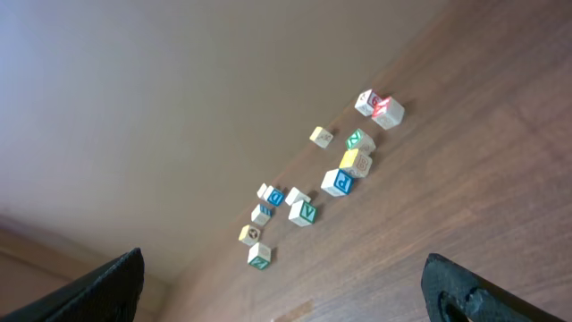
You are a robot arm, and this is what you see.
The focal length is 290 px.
Question: Slicing the image top to bottom at a point between the white cube located at (390, 111) and the pale wooden cube located at (261, 251), would the white cube located at (390, 111) be in the right or left half?
Answer: Right

Question: To push the white cube located at (390, 111) toward the pale wooden cube located at (261, 251), which side of the white cube located at (390, 111) does my hand go on, right or left, from the camera's view?
Answer: Right

Question: After a quarter turn clockwise of the image, which of the pale wooden cube located at (261, 251) or the white cube located at (390, 111) lies closer to the left edge?
Answer: The pale wooden cube

